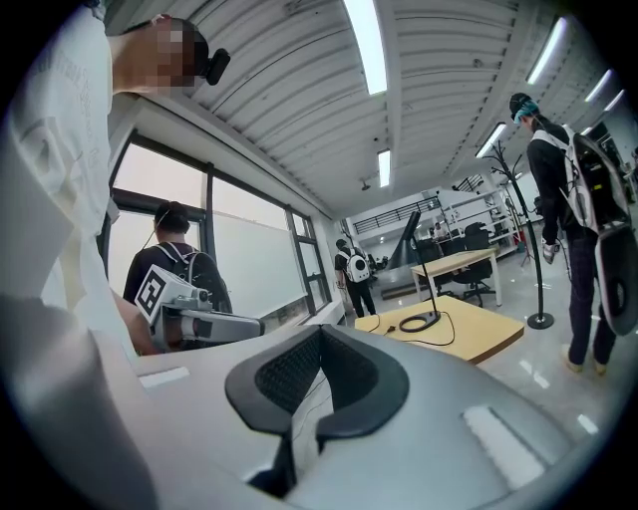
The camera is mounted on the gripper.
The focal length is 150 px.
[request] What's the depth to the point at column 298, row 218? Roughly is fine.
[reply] 3.4 meters
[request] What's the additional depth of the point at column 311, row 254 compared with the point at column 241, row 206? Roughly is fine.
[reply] 1.5 meters
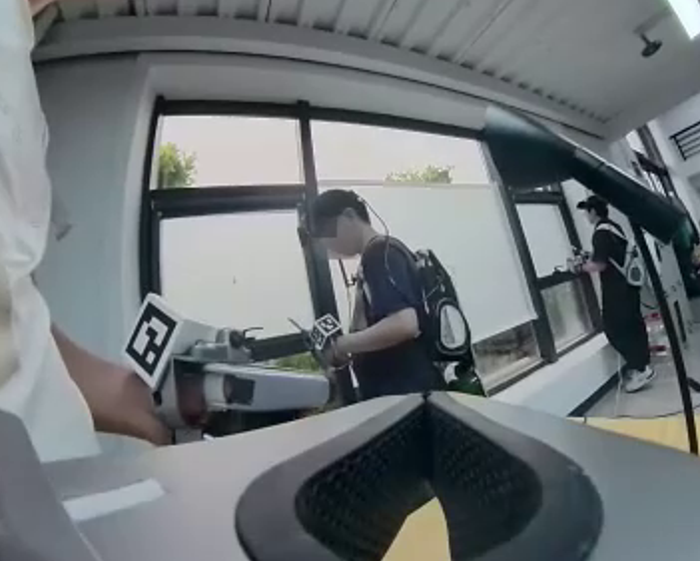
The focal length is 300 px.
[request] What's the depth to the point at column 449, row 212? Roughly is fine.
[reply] 2.1 meters
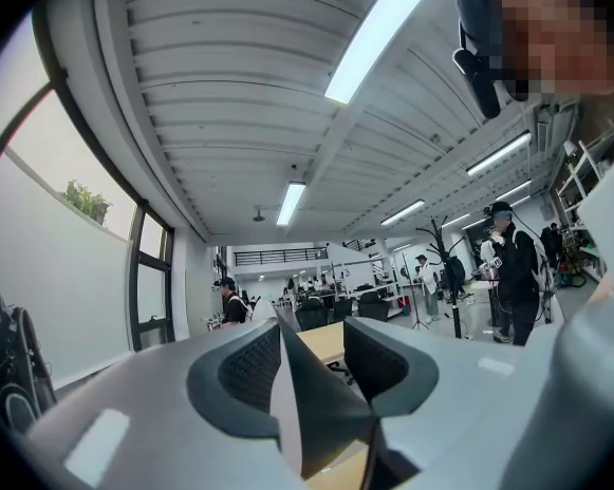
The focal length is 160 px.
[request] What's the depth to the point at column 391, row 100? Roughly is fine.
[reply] 1.1 meters
